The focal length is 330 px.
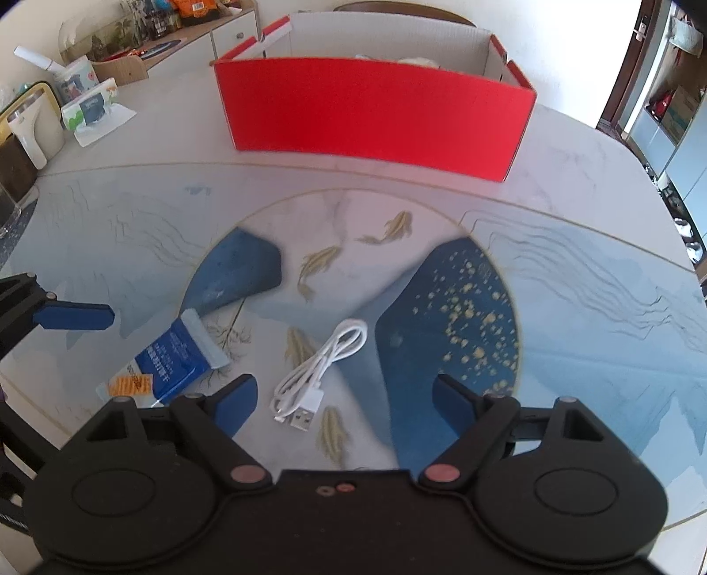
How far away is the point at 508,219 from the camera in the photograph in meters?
0.263

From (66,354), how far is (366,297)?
0.258 m

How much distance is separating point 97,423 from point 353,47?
0.481 m

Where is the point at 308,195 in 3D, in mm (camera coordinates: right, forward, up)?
(-34, 275, 93)

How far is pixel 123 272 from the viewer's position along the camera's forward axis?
0.787 ft

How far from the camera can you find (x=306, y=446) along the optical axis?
178mm

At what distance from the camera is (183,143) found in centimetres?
33.0

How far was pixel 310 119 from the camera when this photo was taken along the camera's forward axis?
26.6cm

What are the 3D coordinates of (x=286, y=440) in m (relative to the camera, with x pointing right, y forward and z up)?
(-0.036, 0.179, -0.081)

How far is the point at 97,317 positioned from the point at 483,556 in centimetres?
22.7

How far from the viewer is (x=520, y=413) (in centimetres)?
8.2

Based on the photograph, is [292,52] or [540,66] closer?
[292,52]

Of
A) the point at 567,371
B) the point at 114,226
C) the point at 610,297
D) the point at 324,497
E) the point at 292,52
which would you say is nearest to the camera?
the point at 324,497

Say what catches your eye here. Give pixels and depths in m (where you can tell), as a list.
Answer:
- table [596,309]: 0.219 m
- coiled white USB cable [320,367]

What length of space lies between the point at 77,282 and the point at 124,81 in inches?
23.82

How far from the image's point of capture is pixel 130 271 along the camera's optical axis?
24.0cm

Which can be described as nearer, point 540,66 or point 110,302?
point 110,302

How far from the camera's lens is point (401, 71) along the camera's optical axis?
0.675 feet
